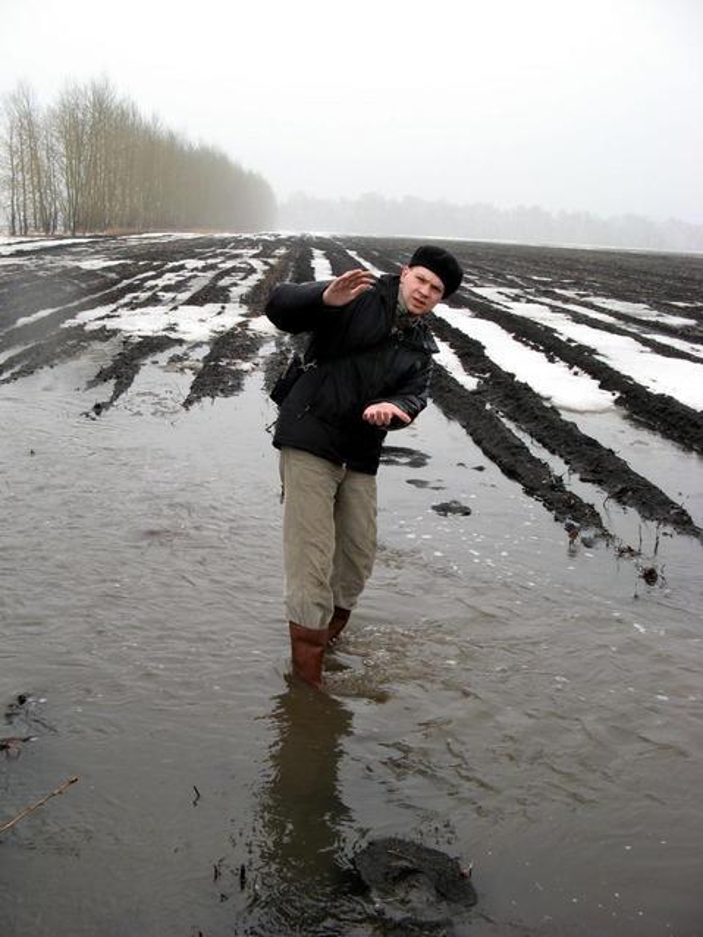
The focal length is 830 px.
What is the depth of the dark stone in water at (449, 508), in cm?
606.2
